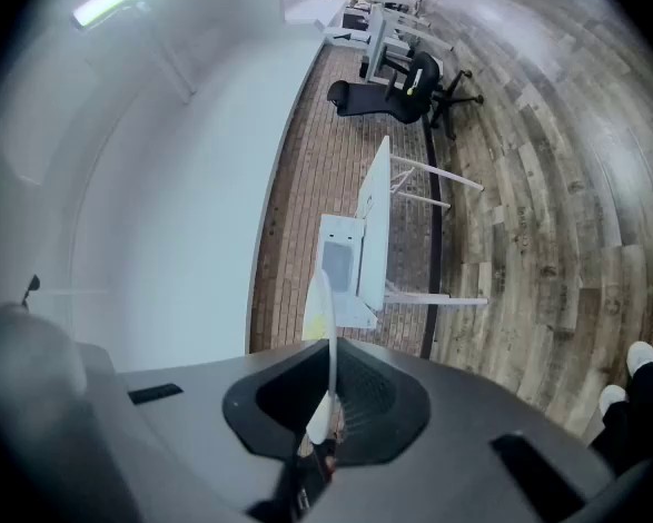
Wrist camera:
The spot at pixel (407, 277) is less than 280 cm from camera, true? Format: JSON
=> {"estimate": true}
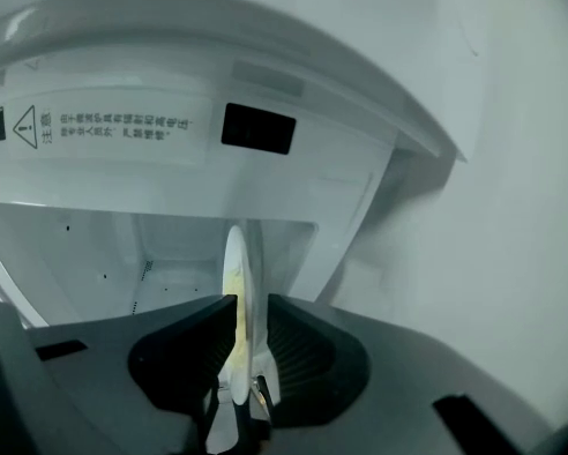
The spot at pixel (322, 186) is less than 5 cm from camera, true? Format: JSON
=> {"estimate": false}
